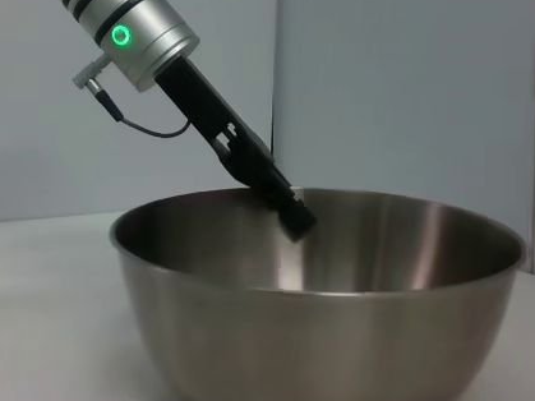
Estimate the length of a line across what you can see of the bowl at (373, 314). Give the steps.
Actual span ≈ 18.0 cm
Edges: (130, 300), (507, 300)
Span in the image = 507 - 130 = 377 px
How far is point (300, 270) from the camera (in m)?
0.524
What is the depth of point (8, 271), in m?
0.664
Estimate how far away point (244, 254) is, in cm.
52.4
